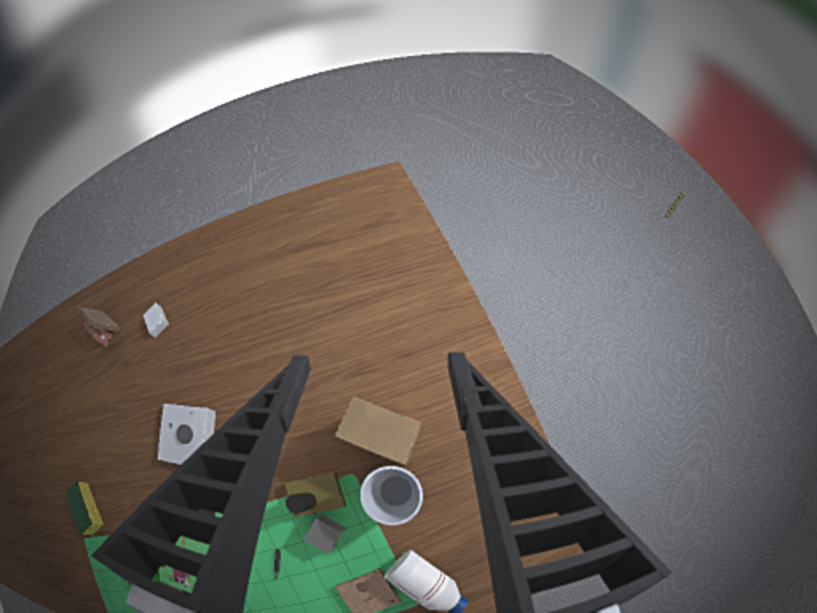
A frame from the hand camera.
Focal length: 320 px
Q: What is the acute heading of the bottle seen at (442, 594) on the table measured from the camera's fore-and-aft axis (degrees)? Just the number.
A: 47
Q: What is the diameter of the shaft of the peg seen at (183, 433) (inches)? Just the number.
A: 1.2
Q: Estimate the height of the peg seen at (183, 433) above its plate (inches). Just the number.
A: 0.3
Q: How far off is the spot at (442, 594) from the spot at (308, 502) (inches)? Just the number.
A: 8.0
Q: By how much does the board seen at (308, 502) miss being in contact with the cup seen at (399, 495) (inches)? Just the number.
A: 1.8
